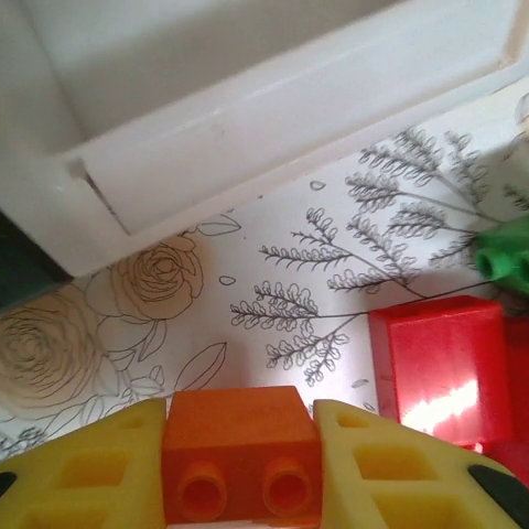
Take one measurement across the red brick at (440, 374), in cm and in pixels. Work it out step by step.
Real span ≈ 3.1 cm
Opposite edges: (391, 379), (507, 369)
Span in pixels = √((507 - 391)² + (379 - 369)²) = 116 px
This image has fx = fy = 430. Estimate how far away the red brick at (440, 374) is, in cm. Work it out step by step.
Distance = focal length · real span / span in pixels = 430 · 3.1 / 116 = 11.5 cm
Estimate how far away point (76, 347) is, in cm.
12.4
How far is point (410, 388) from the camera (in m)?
0.115
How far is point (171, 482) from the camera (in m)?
0.078
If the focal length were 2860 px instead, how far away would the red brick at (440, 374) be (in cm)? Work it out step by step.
Distance = focal length · real span / span in pixels = 2860 · 3.1 / 116 = 76.4 cm
